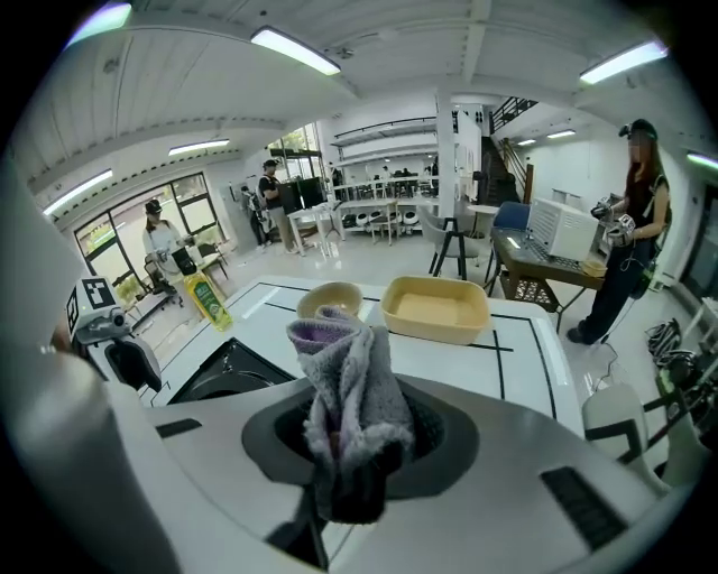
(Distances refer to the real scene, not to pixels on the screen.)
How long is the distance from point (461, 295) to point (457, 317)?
4.3 centimetres

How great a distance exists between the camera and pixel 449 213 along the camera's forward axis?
8.899ft

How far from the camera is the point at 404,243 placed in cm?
271.9

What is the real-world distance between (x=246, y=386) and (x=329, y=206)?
3.060m

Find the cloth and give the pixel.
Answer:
[350,376]

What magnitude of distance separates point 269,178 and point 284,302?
2.881m

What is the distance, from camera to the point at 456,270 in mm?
1823

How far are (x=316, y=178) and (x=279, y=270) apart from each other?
5.454 feet

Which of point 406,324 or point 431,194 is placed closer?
point 406,324

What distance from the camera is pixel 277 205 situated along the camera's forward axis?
2614mm

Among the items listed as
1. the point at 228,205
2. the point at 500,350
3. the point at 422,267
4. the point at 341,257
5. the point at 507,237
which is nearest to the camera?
the point at 500,350

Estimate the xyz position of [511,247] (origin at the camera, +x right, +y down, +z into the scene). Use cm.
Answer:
(84.4, -24.3, 76.8)

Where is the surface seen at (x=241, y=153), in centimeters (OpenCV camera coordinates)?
(-335.5, -380.2, 332.1)

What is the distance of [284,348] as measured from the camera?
27.1 centimetres

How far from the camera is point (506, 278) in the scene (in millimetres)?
1032

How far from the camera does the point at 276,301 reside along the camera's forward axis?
1.313 feet

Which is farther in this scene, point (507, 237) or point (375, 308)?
point (507, 237)

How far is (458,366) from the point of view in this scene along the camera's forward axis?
0.200 metres
